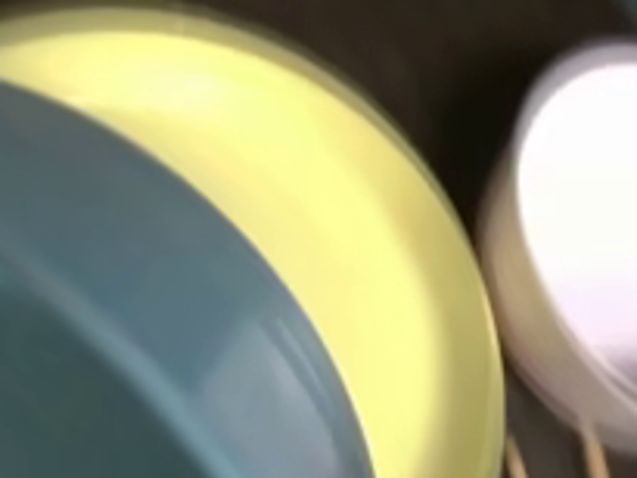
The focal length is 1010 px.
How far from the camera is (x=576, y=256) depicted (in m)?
0.313

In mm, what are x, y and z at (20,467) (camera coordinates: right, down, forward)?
(-38, 29, 131)

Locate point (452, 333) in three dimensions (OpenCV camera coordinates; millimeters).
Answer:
(37, 26, 279)

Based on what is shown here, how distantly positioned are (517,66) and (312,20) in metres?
0.074

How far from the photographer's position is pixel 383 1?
335 millimetres

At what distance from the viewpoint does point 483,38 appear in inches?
13.52

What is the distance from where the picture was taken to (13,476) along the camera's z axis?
0.131m

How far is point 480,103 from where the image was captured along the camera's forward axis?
0.333 m

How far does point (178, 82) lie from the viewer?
0.285 meters

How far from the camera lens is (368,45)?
0.327 m

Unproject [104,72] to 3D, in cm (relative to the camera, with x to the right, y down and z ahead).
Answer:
(-5.8, -4.6, 27.9)

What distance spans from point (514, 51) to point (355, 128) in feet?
0.287

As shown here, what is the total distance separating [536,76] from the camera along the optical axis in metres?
0.345

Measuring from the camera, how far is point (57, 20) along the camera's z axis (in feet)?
0.903
